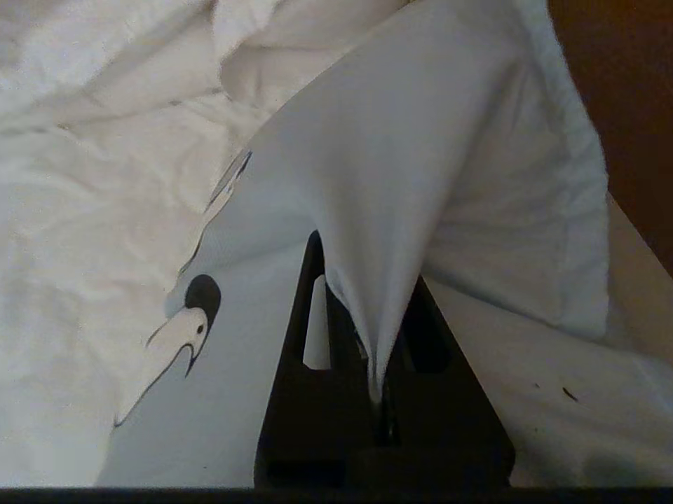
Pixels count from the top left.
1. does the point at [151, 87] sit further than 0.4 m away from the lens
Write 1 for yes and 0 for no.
1
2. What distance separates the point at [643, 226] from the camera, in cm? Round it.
36 cm
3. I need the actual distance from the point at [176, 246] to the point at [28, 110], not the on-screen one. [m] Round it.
0.50 m
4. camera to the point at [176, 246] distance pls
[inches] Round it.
23 in
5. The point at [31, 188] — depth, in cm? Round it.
74 cm
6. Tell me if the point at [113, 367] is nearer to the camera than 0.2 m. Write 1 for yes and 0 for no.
0
